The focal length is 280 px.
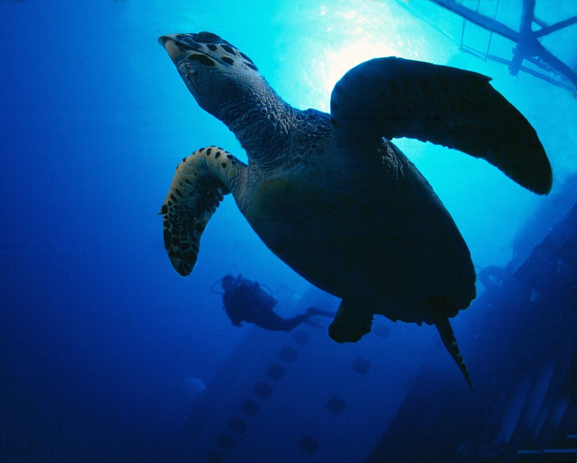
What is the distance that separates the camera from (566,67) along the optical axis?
465cm

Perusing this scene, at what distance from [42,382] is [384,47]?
23874 millimetres

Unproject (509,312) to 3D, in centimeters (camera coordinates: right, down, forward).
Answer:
(436, 160, 560)

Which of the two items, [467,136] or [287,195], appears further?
[287,195]

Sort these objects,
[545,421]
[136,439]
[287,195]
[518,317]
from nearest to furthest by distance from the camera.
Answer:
[287,195]
[545,421]
[518,317]
[136,439]

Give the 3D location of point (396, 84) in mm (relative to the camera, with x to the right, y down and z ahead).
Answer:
(308, -420, 808)

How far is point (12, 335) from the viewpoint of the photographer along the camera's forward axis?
15703 millimetres

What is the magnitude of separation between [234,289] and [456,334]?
748cm

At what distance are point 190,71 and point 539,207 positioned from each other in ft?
50.1

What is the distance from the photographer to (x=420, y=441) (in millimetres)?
5617

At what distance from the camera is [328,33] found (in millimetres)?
6105

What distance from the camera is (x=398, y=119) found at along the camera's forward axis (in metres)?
0.92

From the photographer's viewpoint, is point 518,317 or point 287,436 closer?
point 518,317

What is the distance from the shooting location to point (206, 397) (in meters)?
10.4

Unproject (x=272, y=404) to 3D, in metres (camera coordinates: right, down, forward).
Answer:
(-0.40, 4.44, 7.28)

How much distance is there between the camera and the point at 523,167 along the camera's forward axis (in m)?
0.89

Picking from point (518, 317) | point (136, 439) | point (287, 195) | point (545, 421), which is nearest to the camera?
point (287, 195)

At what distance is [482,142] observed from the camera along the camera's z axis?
2.91 feet

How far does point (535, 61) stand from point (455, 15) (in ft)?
5.34

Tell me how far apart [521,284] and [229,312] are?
258 inches

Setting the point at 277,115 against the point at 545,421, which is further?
the point at 545,421

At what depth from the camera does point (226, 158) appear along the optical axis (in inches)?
58.2

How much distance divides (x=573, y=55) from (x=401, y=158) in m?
5.63
